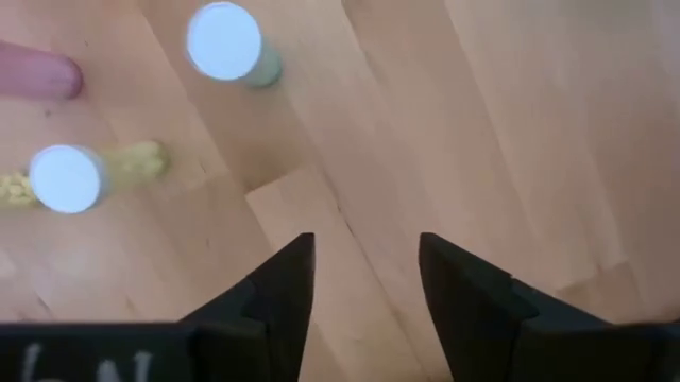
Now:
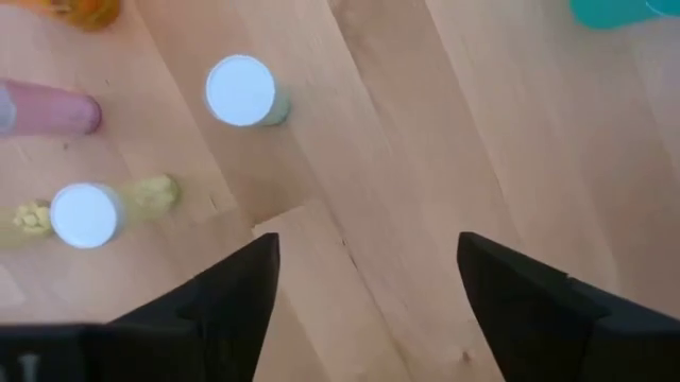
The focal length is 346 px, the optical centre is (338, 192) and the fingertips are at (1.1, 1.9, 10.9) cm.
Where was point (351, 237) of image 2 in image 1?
[347, 203]
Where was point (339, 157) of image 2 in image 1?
[334, 120]
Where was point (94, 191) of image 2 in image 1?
[74, 153]
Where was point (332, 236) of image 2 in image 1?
[327, 202]
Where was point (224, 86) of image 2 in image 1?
[207, 35]
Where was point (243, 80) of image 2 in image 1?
[228, 28]
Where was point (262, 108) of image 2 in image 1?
[248, 61]
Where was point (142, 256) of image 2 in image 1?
[133, 224]
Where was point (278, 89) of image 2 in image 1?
[266, 43]
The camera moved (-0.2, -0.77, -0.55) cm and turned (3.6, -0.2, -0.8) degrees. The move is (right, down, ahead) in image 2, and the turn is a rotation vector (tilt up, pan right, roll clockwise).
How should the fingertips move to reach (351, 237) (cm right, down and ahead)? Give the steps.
Same point in image 1: (347, 203)
Lens distortion: small
Without the rotation = (347, 203) rotated by (-3.6, 0.2, 0.8) degrees = (348, 225)
Shift in y = 225 - 237 = -12 px
Pixels from centre = 225 - 192 = 33 px
Depth = (focal length * move down - pixels from centre * move ahead) / shift = (346 * (-0.77) - 33 * (-0.55)) / (-12) = (-266.42 - (-18.15)) / (-12) = -248.27 / (-12) = 20.7 cm
Right of the camera = (x - centre x) * depth / focal length = (351 - 338) * 20.7 / 346 = 0.8 cm
Down from the camera = (y - centre y) * depth / focal length = (237 - 192) * 20.7 / 346 = 2.7 cm
From the fingertips = (right, down, depth) - fingertips = (0.8, 2.7, 20.7) - (1.1, 1.9, 10.9) = (-0.3, 0.8, 9.8) cm
Between the fingers? no
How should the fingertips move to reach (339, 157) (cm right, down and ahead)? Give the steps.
Same point in image 1: (334, 120)
Lens distortion: small
Without the rotation = (334, 120) rotated by (-3.6, 0.2, 0.8) degrees = (336, 142)
Shift in y = 142 - 157 = -15 px
Pixels from centre = 142 - 192 = -50 px
Depth = (focal length * move down - pixels from centre * move ahead) / shift = (346 * (-0.77) - (-50) * (-0.55)) / (-15) = (-266.42 - 27.5) / (-15) = -293.92 / (-15) = 19.6 cm
Right of the camera = (x - centre x) * depth / focal length = (339 - 338) * 19.6 / 346 = 0.1 cm
Down from the camera = (y - centre y) * depth / focal length = (157 - 192) * 19.6 / 346 = -2.0 cm
From the fingertips = (right, down, depth) - fingertips = (0.1, -2.0, 19.6) - (1.1, 1.9, 10.9) = (-1.0, -3.9, 8.7) cm
Between the fingers? no
